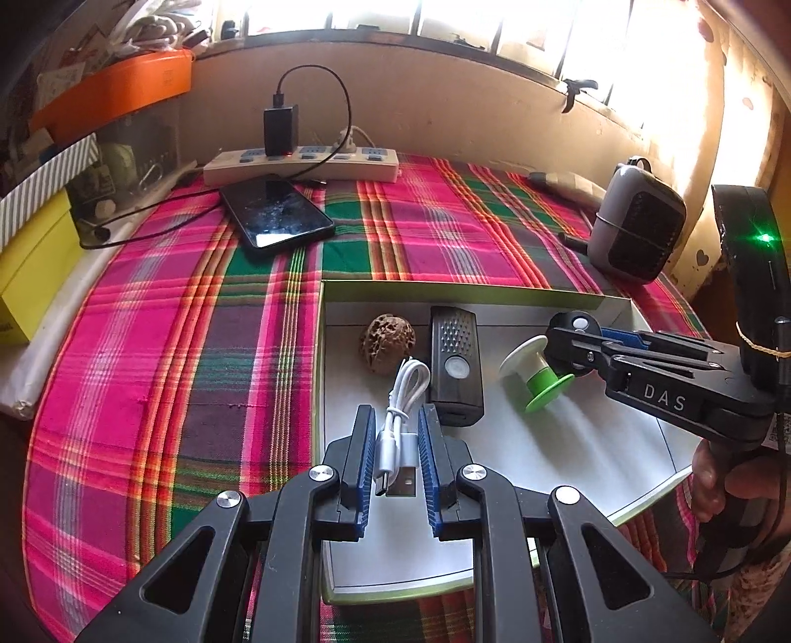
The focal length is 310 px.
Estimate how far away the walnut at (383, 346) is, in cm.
15.5
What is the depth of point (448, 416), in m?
0.14
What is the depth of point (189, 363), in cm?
15.0
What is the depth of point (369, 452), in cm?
9.2
